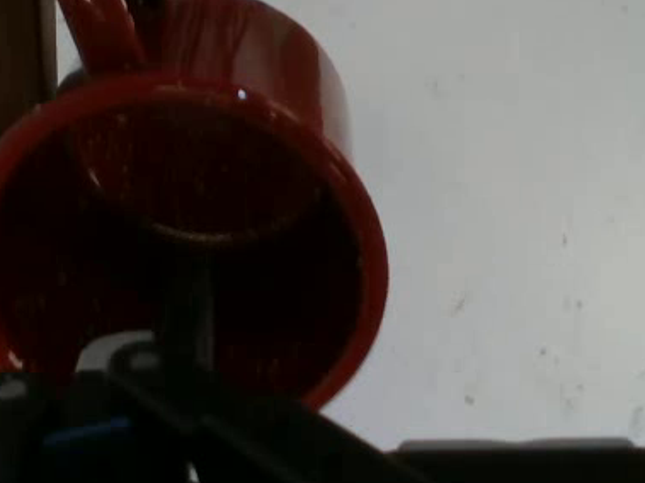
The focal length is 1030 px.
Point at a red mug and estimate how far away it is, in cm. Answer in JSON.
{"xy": [196, 138], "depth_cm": 29.5}
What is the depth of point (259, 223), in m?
0.307
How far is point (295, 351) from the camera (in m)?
0.268
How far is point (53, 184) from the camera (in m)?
0.286
